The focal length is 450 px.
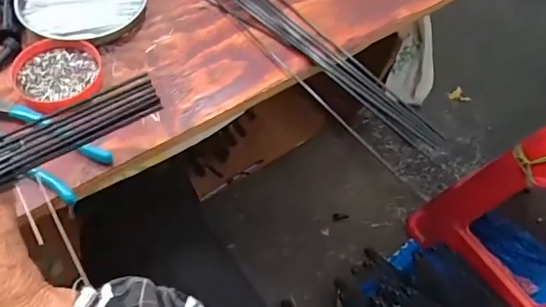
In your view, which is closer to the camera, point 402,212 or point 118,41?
point 118,41

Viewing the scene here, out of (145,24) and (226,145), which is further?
(226,145)

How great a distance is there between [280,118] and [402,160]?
391mm

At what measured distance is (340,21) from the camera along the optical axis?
1.650 feet

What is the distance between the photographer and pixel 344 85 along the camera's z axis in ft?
1.495

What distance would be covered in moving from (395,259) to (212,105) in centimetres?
90.6

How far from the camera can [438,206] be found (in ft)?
3.775

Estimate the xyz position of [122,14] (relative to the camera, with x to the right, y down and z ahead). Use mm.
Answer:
(-164, -150, 467)

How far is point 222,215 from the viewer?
125.3 cm

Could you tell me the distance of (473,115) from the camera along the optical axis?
1.467 metres

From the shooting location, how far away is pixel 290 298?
43.81 inches

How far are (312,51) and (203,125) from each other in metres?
0.147

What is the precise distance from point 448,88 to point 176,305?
140.5 centimetres

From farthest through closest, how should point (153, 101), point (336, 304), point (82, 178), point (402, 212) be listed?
1. point (402, 212)
2. point (336, 304)
3. point (82, 178)
4. point (153, 101)

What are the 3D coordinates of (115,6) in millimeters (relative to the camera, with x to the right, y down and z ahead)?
(-172, -161, 471)

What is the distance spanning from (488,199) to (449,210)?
0.128 meters

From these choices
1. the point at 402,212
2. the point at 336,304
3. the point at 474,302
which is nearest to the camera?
the point at 474,302

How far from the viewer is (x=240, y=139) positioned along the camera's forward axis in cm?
129.4

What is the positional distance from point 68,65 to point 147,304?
273mm

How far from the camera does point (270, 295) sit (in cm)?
113.5

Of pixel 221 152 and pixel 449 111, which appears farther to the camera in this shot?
pixel 449 111

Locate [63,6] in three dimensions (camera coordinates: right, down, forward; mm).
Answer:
(-226, -158, 460)

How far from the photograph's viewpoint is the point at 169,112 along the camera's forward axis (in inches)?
16.23
